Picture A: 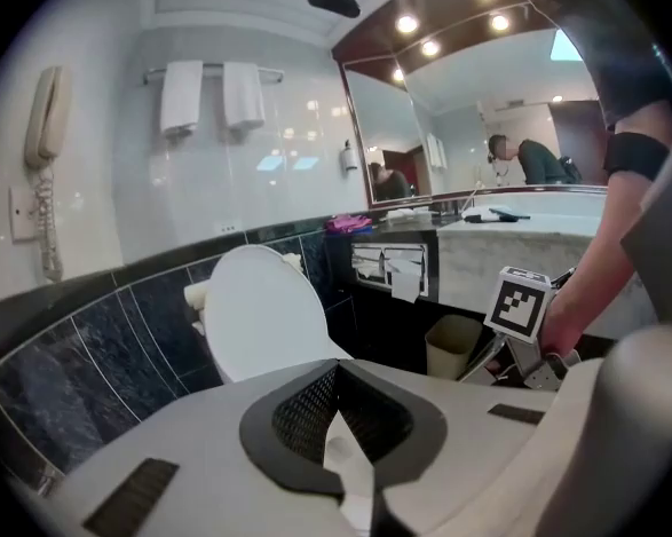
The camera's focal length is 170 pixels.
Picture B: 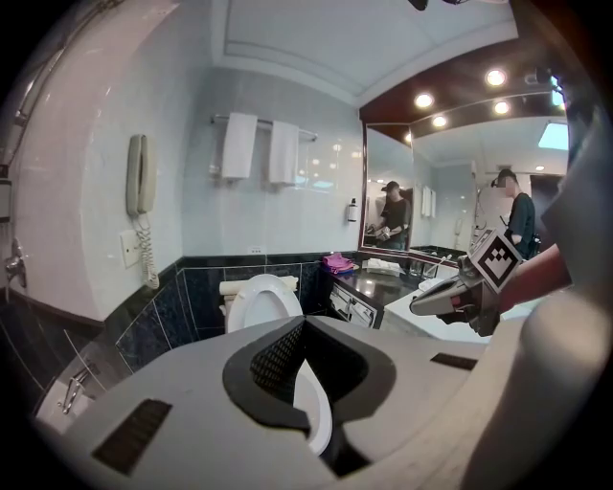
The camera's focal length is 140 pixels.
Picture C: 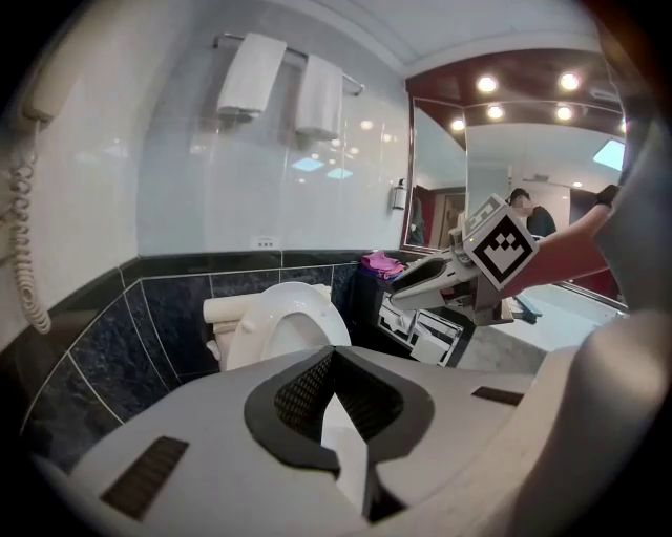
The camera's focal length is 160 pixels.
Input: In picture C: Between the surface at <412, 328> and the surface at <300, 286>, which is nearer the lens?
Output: The surface at <300, 286>, I think.
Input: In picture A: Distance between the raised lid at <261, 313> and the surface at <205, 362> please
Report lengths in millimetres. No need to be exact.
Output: Roughly 406 millimetres in a straight line.
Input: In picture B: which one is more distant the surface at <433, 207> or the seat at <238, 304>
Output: It's the surface at <433, 207>.
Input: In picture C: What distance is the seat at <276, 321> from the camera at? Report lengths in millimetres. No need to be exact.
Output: About 346 millimetres from the camera.
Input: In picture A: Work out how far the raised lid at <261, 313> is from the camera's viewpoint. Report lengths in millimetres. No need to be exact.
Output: It's about 468 millimetres away.
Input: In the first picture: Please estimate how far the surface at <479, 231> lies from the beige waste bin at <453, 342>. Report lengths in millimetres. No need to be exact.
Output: That's roughly 694 millimetres.
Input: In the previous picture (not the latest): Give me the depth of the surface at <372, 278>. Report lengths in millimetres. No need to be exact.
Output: The depth is 777 millimetres.
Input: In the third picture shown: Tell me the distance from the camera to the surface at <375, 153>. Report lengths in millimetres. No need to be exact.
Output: Maybe 648 millimetres.
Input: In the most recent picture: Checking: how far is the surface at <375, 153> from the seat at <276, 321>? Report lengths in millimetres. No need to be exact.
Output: They're about 802 millimetres apart.
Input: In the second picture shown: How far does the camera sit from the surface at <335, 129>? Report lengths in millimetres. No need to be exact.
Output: Its depth is about 864 millimetres.
